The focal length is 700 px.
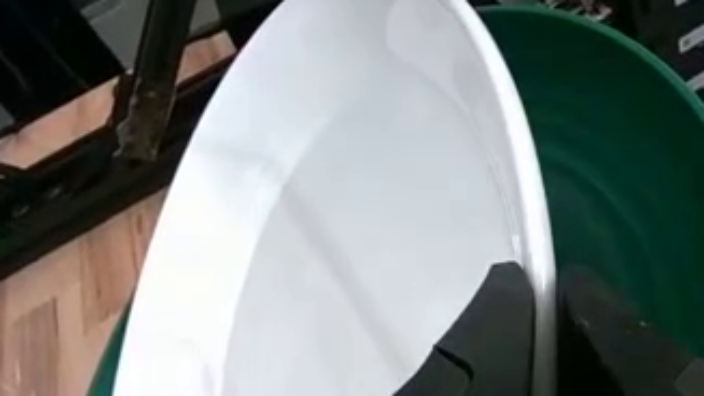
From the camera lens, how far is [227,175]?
0.723 feet

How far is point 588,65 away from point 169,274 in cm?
13.8

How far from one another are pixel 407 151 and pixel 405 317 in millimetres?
39

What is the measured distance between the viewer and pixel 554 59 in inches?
7.23

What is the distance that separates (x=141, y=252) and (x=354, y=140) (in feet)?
0.817

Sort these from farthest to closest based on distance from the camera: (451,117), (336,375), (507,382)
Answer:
(336,375)
(451,117)
(507,382)

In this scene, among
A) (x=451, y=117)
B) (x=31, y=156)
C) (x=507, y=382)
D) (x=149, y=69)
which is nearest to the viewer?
(x=507, y=382)

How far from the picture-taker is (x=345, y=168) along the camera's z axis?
7.48 inches

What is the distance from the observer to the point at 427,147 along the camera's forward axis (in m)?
0.158

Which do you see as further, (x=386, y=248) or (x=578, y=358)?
(x=386, y=248)

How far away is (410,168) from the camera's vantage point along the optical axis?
0.165m

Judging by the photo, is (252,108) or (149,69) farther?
(149,69)

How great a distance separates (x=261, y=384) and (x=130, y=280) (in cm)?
20.9

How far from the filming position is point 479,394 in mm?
65

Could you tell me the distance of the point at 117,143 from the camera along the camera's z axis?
1.430ft

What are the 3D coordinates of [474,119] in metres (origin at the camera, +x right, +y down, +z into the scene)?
(0.025, -0.016, 0.137)

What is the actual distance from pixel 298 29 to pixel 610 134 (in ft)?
0.291

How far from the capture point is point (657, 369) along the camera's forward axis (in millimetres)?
67

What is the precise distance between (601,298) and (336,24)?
11.7 centimetres

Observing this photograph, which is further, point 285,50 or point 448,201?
point 285,50

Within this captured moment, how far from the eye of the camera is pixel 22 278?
432 mm

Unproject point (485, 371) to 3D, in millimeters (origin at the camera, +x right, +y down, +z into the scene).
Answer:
(14, 17, 69)

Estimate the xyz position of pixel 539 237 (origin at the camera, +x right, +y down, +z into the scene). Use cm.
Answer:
(2.6, 0.6, 9.5)
